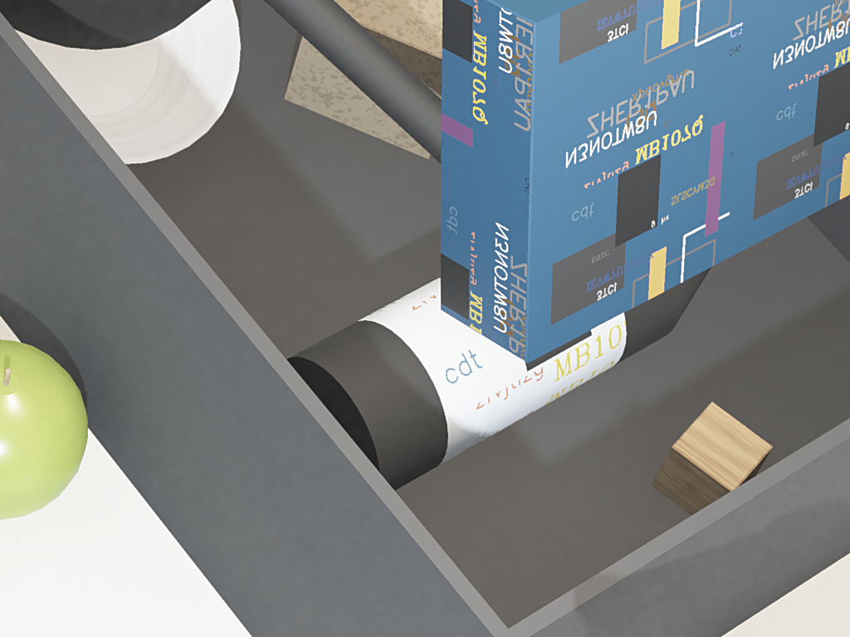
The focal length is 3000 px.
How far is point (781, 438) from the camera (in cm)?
145.9
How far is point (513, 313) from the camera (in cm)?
130.8
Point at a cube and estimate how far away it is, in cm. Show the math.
Position in the image: (710, 460)
Edge pixels: (679, 506), (741, 424)
Size in pixels = √((741 - 679)² + (506 - 424)²) = 103 px
Physical size ≈ 4.9 cm
Depth = focal length × physical size / size in pixels = 3000 × 4.9 / 103 = 142.7 cm
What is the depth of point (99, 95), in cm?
145.0
